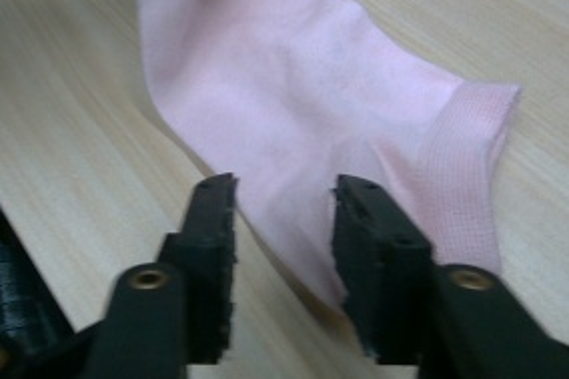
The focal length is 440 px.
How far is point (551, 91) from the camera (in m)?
0.143
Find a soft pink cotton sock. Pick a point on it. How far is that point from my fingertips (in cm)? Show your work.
Where the fingertips would meet: pixel (282, 209), depth ≈ 11.2 cm
Soft pink cotton sock: pixel (293, 97), depth ≈ 15.0 cm
Forward = object depth - fingertip depth = 15.0 - 11.2 = 3.8 cm
Right of the fingertips ≈ 0.7 cm
Down from the fingertips ≈ -3.6 cm
Straight-line distance = sqrt(forward^2 + right^2 + down^2) = sqrt(3.8^2 + 0.7^2 + (-3.6)^2) = 5.3 cm
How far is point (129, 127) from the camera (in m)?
0.157
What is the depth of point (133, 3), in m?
0.181
